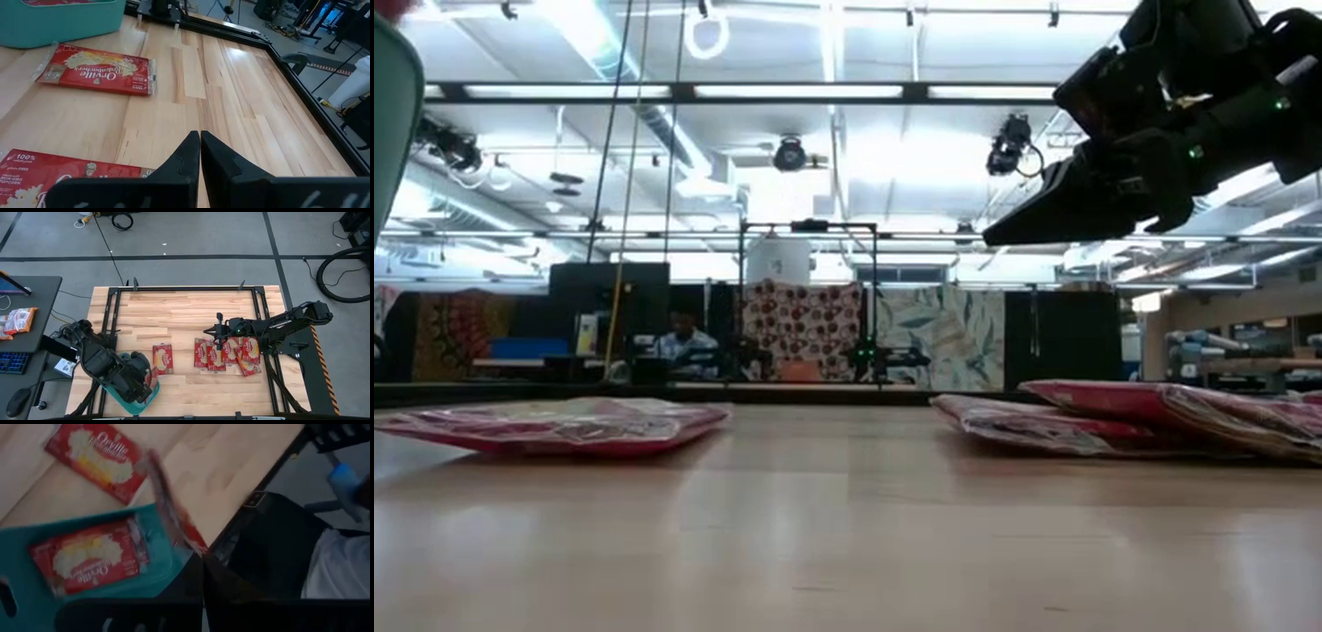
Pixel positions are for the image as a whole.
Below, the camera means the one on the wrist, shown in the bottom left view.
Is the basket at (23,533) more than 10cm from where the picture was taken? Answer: yes
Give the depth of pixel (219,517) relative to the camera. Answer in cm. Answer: 42.3cm
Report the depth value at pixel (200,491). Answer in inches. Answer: 15.8in
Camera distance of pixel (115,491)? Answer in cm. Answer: 34.4cm
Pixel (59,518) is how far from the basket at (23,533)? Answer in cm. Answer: 8.1cm
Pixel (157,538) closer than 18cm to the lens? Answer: no
